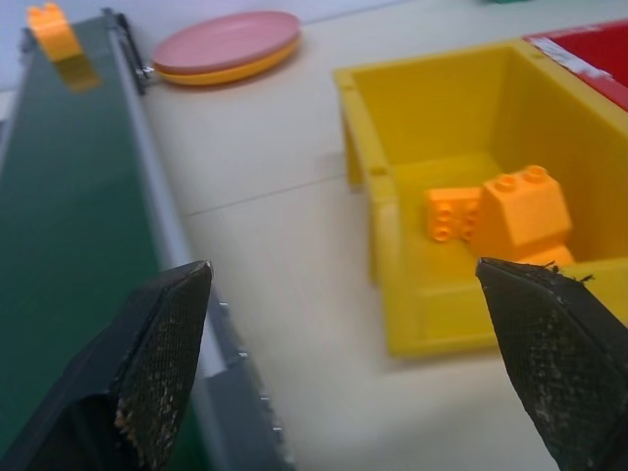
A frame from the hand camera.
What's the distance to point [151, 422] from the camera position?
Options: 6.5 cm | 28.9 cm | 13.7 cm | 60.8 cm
6.5 cm
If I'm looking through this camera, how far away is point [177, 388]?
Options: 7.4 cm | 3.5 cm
7.4 cm
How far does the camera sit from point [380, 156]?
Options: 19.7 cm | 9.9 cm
19.7 cm
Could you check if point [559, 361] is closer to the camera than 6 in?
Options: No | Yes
Yes
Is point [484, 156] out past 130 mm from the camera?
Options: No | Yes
Yes
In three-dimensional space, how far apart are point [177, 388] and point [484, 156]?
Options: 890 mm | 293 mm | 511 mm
293 mm
